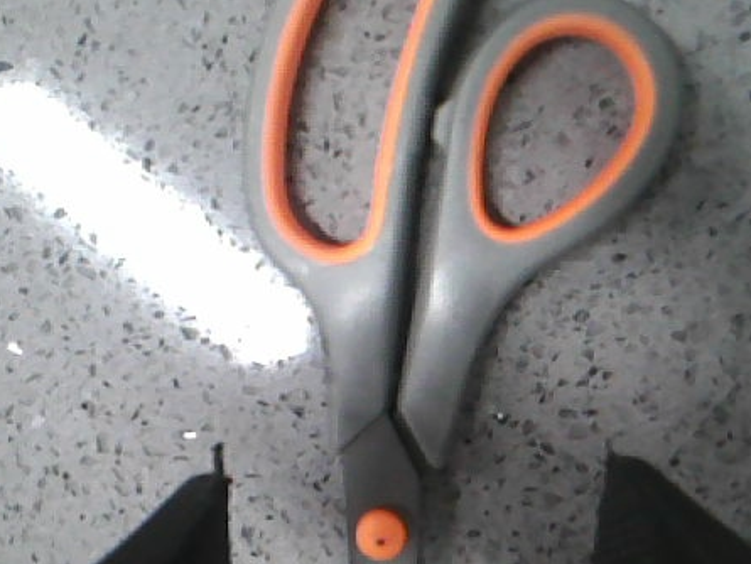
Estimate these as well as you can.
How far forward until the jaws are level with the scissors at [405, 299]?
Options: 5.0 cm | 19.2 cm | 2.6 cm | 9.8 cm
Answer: 5.0 cm
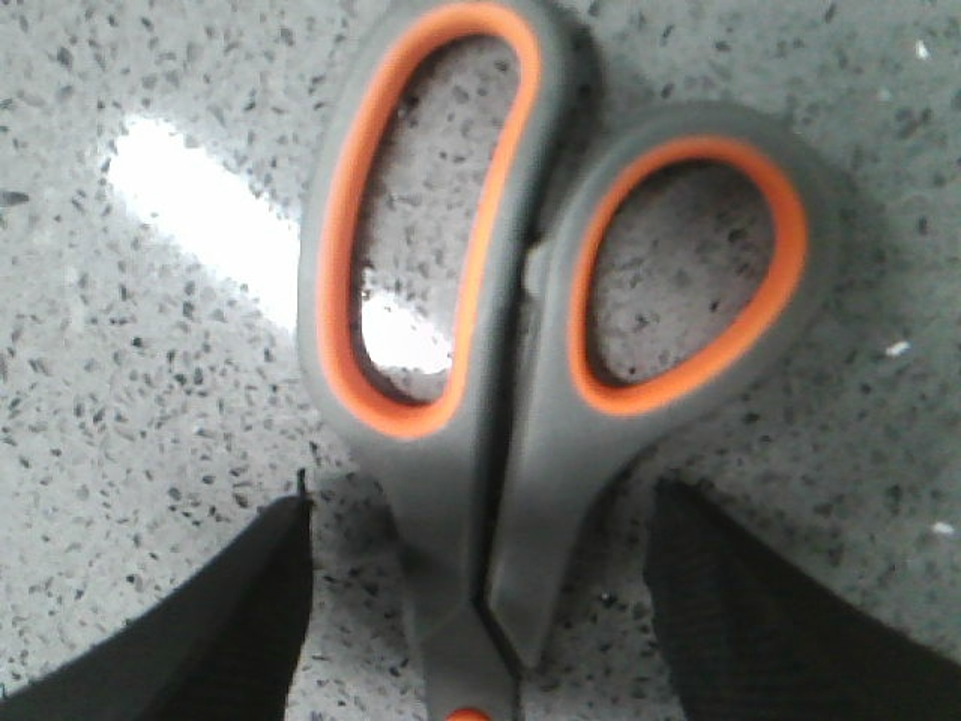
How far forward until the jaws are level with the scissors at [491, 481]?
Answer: 0.6 cm.
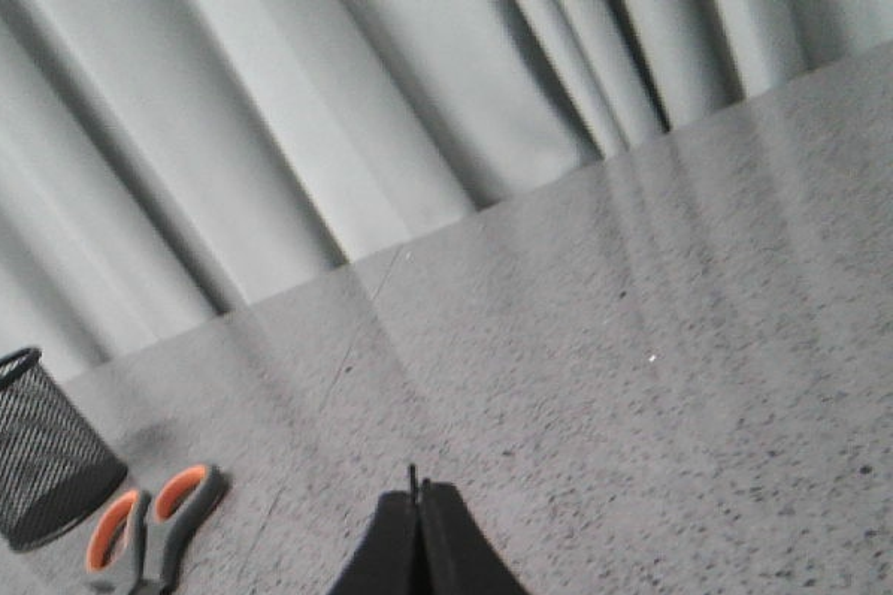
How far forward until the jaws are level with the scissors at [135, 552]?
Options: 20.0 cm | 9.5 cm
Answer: 20.0 cm
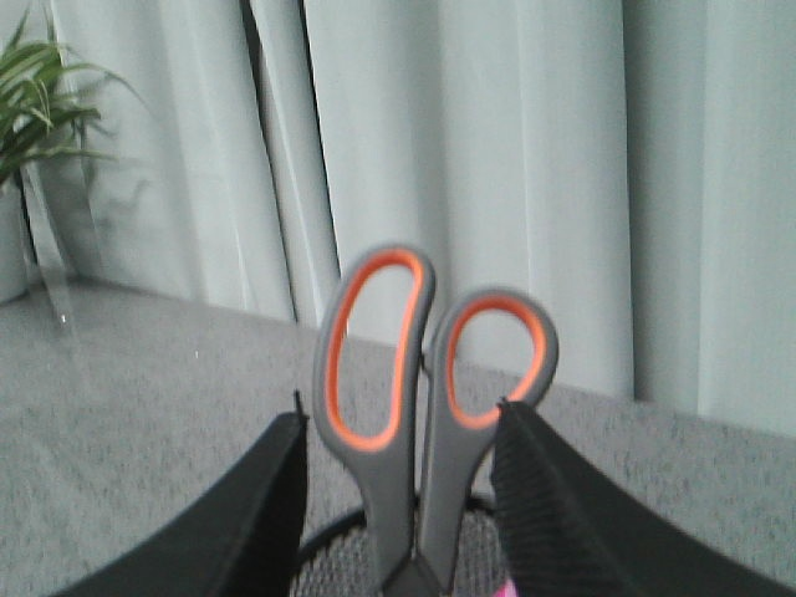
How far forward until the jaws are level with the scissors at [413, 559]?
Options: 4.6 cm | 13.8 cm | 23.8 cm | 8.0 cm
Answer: 4.6 cm
